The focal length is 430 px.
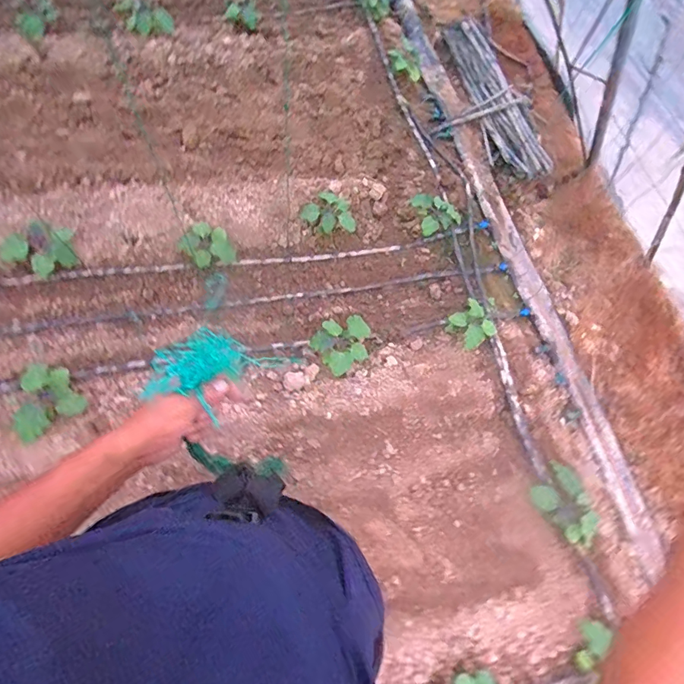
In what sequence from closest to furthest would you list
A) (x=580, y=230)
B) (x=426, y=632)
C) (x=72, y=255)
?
(x=426, y=632) < (x=72, y=255) < (x=580, y=230)

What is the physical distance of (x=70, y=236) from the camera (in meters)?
1.72

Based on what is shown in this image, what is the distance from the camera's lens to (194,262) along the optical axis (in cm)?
171.1

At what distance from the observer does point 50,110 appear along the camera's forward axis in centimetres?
183.9

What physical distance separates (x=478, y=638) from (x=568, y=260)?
1.51 metres

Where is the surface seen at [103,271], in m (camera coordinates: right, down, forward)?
(-0.943, -0.278, 1.710)

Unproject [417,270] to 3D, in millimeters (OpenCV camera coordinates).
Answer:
(327, -309, 1868)

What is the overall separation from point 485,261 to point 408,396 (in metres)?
0.76

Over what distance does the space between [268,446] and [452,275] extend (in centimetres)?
104.4

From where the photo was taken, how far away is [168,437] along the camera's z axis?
47.9 cm

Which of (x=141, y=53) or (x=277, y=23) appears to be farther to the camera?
(x=277, y=23)

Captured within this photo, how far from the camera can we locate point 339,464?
4.918ft

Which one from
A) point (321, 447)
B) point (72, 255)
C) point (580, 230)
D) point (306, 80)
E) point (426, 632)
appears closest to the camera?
point (426, 632)

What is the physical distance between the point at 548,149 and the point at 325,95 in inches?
43.51

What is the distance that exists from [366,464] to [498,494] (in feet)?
1.56

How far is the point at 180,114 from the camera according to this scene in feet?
6.42

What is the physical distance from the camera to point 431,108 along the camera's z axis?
2129mm

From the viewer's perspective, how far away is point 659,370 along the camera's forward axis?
1.67m

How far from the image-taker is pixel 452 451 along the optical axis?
1549 millimetres

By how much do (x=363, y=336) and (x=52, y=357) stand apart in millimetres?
1179

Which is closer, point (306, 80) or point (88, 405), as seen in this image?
point (88, 405)

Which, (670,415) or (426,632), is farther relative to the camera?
(670,415)

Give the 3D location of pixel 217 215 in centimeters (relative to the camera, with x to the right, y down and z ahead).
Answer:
(-50.2, -51.2, 174.6)
